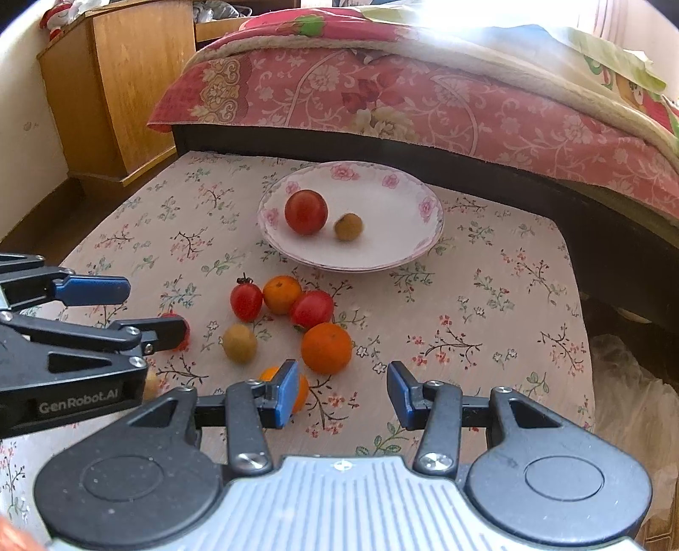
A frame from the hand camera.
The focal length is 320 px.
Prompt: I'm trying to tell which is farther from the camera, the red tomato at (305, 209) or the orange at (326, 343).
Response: It would be the red tomato.

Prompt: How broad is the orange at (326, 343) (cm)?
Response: Maybe 3.5 centimeters.

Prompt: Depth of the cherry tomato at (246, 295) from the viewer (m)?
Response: 0.236 meters or so.

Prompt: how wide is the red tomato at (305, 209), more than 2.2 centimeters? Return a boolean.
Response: True

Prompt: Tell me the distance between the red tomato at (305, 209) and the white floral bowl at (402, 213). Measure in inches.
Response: approx 4.2 inches

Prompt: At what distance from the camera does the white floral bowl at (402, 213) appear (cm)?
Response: It's roughly 32.4 centimeters from the lens.

